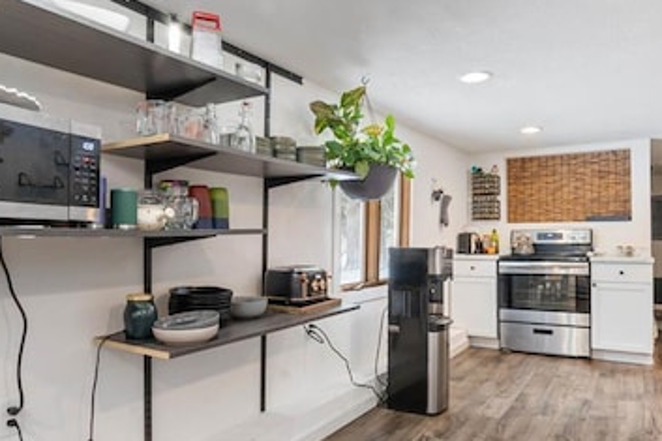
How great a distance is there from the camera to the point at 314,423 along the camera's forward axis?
269cm

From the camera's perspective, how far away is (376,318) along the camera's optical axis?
3849mm

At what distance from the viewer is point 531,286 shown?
4.87m

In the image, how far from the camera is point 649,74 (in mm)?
2989

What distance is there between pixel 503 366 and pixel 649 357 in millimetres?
1301

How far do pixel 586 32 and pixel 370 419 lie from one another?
2368 mm

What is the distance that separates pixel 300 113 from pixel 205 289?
1.35m

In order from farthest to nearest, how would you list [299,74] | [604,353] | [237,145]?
[604,353] > [299,74] > [237,145]

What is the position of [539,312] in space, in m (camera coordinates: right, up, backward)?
(1.98, -0.89, -4.82)

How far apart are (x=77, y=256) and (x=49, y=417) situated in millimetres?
564

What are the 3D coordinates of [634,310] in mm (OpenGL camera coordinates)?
(2658, -805, -4454)

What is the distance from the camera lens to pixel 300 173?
257 cm

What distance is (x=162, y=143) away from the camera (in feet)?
5.62

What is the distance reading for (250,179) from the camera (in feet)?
8.54

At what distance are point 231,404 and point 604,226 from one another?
169 inches

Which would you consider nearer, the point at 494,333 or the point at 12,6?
the point at 12,6

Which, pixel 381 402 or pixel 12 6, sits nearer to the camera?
pixel 12 6

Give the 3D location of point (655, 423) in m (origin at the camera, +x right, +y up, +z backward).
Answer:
(1.96, -1.24, -3.02)

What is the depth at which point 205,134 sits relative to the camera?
1.96 m

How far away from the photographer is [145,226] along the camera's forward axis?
5.72 ft

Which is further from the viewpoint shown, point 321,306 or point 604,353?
point 604,353

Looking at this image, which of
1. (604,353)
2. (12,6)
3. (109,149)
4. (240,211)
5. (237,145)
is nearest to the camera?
(12,6)

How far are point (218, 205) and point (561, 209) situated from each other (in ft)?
14.2
